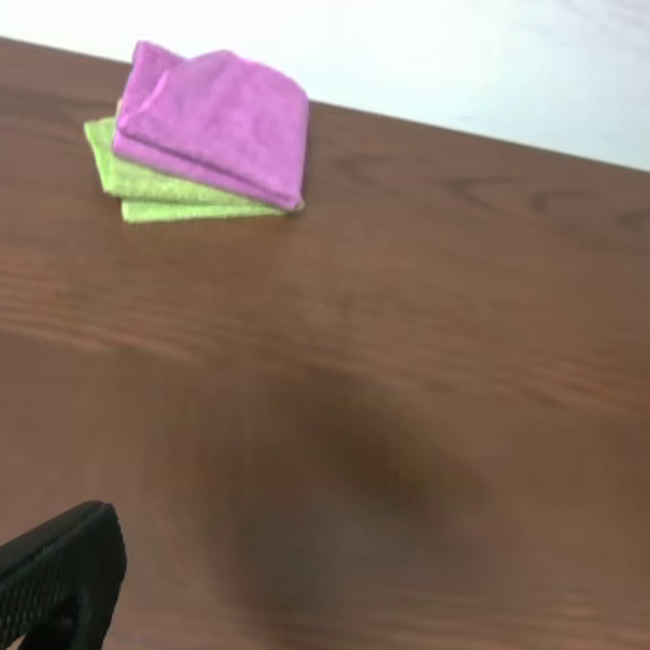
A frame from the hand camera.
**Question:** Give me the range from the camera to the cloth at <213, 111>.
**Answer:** 471 mm

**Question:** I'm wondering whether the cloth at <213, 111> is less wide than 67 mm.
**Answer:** nope

